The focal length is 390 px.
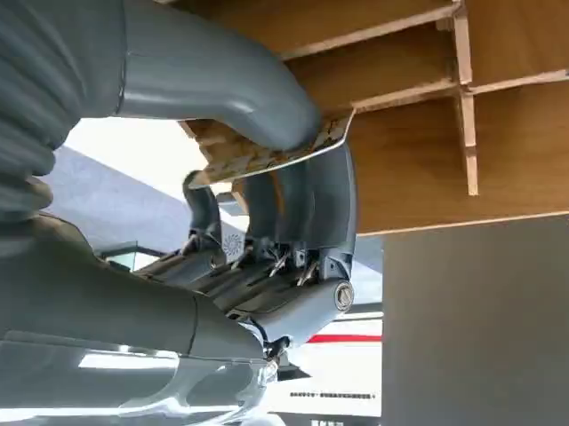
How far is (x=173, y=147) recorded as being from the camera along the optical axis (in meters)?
0.388

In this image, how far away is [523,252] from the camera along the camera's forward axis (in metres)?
0.266

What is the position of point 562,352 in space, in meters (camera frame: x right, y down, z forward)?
(0.171, 0.086, 0.220)

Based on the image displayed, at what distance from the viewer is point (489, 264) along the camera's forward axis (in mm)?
274

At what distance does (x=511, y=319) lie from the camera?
0.804 feet

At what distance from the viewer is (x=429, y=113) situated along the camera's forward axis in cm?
18.7

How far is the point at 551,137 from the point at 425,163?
0.054m

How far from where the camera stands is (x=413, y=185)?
0.176 m

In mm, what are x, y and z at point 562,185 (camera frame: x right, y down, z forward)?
(113, -11, 146)

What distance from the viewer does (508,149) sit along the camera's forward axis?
0.162 meters

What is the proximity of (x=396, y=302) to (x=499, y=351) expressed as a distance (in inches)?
3.11

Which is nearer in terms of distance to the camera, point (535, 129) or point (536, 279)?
point (535, 129)

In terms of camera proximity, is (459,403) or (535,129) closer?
(535,129)

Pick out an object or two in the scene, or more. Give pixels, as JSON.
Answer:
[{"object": "card", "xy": [269, 154]}, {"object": "tray dividers", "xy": [465, 98]}]

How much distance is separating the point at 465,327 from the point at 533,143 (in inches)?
5.85

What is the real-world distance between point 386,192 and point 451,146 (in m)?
0.037

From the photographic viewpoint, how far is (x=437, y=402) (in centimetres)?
23.8

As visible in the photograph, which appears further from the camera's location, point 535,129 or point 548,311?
point 548,311
